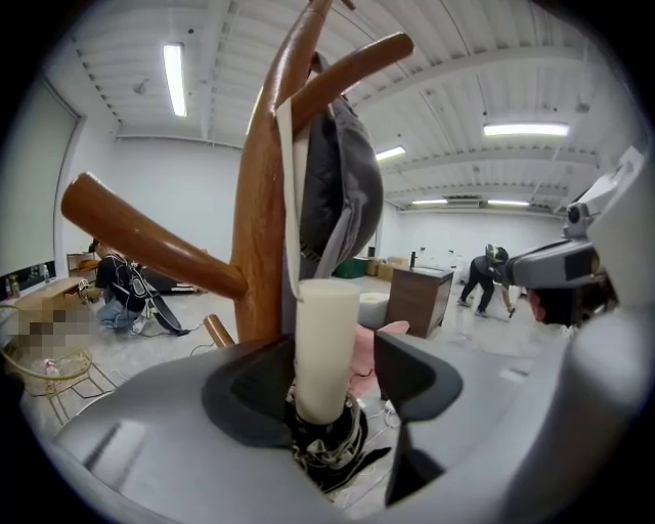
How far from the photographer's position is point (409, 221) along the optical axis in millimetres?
5577

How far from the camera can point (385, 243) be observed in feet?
17.52

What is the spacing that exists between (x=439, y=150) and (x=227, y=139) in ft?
13.06

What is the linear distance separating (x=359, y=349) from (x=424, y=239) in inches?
235.74

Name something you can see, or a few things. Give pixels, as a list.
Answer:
- coat stand (261, 206)
- umbrella (325, 410)
- grey bag (343, 185)
- cream handle (325, 349)

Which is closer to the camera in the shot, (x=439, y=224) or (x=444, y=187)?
(x=444, y=187)

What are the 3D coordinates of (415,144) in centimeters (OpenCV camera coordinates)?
(152.5, -208.4, 221.1)

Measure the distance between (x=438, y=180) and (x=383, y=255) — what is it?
2.98 metres

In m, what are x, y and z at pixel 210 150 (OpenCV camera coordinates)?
(-2.250, -2.028, 2.078)

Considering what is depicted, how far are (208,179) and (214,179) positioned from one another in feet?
0.37

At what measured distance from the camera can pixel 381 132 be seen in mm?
2075

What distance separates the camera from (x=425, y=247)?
522.1 centimetres

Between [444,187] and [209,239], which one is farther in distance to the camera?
[444,187]

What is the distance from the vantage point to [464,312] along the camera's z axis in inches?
82.36

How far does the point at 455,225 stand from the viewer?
435.5 cm

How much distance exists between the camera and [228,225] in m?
2.56

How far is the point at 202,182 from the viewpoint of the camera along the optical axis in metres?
2.13

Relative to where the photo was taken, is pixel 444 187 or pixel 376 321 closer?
pixel 376 321
